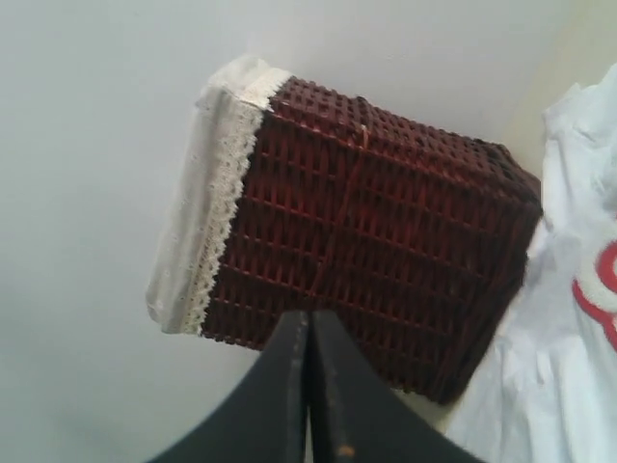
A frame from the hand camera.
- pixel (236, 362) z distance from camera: 875 mm
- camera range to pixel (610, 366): 336 mm
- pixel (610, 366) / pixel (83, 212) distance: 693 mm
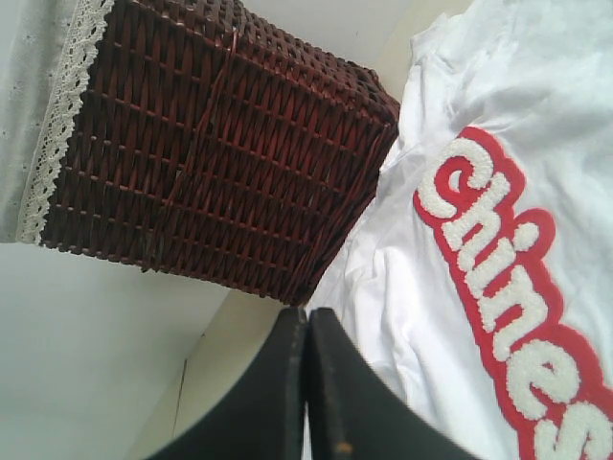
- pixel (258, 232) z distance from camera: 546 mm
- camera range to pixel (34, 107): 424 mm
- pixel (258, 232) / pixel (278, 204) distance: 43 mm
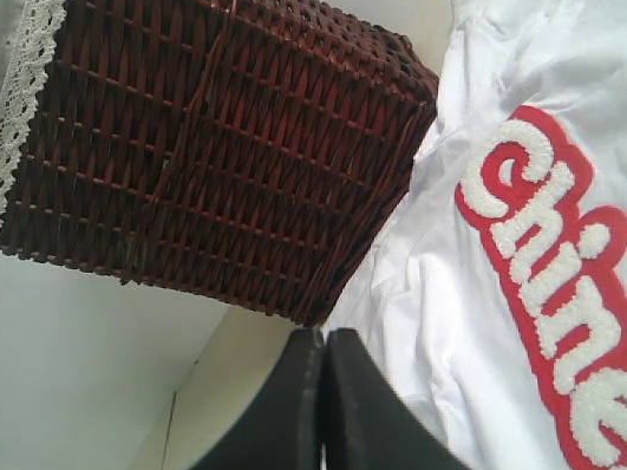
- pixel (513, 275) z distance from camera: 353 mm
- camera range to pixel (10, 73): 423 mm
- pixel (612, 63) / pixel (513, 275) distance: 133 mm
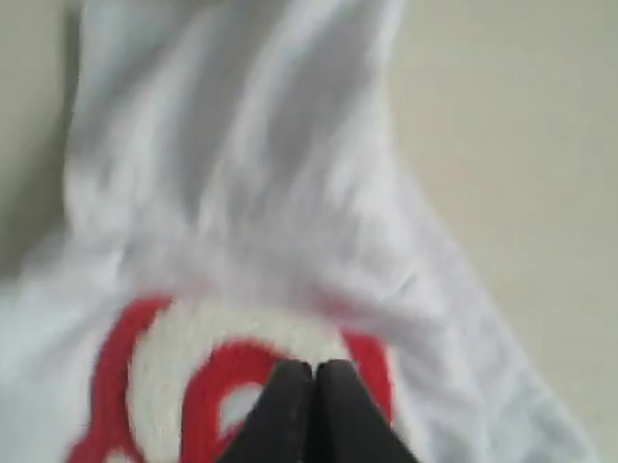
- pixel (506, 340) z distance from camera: 244 mm
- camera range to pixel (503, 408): 231 mm
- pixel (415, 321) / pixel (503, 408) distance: 41 mm
